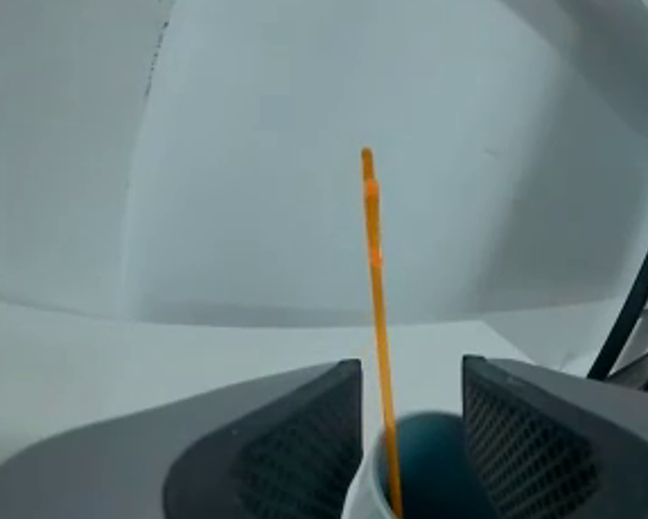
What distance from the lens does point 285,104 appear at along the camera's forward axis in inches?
18.04

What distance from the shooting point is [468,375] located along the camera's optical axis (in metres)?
0.10

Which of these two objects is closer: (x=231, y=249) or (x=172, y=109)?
(x=172, y=109)

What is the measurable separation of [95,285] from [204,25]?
1.081 ft

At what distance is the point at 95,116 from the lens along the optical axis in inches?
9.78

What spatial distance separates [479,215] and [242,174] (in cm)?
48.5

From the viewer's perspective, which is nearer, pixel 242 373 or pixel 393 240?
pixel 242 373

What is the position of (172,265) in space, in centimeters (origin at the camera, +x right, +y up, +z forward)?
(-22.7, -1.2, 51.8)

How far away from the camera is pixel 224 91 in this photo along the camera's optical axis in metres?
0.43

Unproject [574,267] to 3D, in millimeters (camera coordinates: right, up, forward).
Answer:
(793, -53, 911)

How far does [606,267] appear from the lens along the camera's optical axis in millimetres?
1010

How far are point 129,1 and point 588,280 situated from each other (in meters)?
1.37

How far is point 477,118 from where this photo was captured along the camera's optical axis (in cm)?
55.9

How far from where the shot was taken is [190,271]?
0.53m

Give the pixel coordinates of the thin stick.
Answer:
[378,303]

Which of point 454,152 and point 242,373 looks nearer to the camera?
point 242,373

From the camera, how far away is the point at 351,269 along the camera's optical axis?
2.044ft

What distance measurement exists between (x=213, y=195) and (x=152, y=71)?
24.9 cm
